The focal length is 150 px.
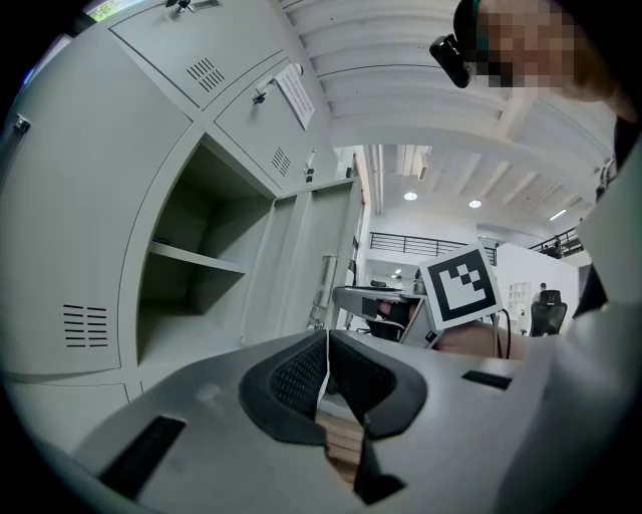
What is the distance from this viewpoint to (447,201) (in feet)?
16.438

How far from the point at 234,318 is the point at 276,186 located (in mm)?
399

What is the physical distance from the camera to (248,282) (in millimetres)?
395

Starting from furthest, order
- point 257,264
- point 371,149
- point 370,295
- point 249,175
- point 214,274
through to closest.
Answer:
point 371,149, point 214,274, point 257,264, point 249,175, point 370,295

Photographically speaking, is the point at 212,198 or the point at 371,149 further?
the point at 371,149

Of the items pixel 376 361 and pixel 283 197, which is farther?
pixel 283 197

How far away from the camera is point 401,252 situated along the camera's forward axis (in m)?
5.885

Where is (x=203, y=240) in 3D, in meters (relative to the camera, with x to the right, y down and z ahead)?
(-0.502, -0.068, 0.534)

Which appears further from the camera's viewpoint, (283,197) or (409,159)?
(409,159)

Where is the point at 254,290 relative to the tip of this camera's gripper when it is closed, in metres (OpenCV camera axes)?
(-0.188, 0.035, 0.259)

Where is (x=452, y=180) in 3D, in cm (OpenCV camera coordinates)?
(445.9, -264.5, 397.1)

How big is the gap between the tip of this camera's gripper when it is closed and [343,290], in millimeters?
96

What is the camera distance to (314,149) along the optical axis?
53.7 cm

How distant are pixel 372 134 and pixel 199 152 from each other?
1633mm

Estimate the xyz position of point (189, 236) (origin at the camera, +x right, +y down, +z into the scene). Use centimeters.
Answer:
(-53.0, -8.0, 48.1)

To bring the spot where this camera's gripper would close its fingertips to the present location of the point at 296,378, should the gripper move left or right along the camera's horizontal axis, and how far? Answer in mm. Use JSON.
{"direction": "left", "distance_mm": 23}

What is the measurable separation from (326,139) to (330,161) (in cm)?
11.1

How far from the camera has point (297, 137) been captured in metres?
0.426

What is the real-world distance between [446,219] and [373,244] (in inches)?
127.23

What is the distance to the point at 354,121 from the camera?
127.0 cm

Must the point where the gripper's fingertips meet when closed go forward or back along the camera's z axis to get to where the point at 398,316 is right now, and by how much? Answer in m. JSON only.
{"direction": "forward", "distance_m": 0.043}

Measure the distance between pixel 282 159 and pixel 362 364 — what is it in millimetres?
489

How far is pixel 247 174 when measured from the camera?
1.009 feet

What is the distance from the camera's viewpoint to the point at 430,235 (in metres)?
5.337

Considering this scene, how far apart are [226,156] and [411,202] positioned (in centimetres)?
707.4

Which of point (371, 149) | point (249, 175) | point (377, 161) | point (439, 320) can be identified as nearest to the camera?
point (439, 320)

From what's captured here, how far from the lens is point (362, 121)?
4.046ft
